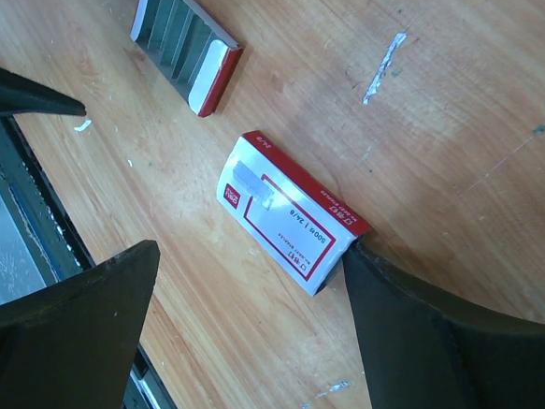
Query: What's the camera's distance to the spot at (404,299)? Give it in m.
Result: 0.089 metres from the camera.
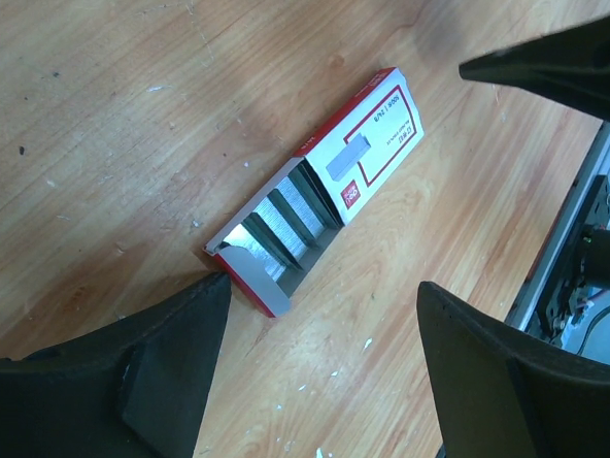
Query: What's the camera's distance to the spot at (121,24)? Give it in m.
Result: 0.120 metres from the camera.
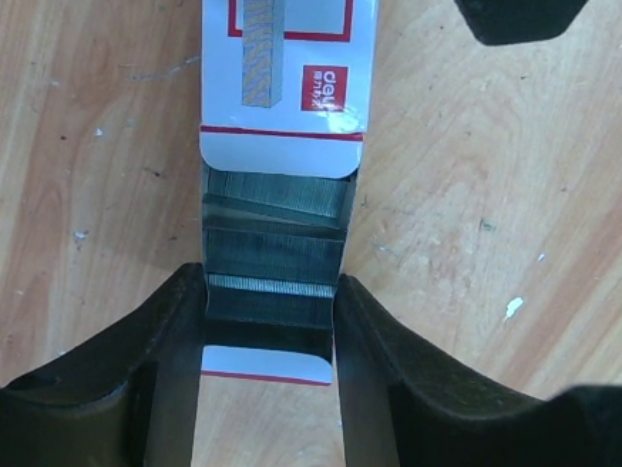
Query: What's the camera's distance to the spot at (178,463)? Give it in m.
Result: 0.104 metres from the camera.
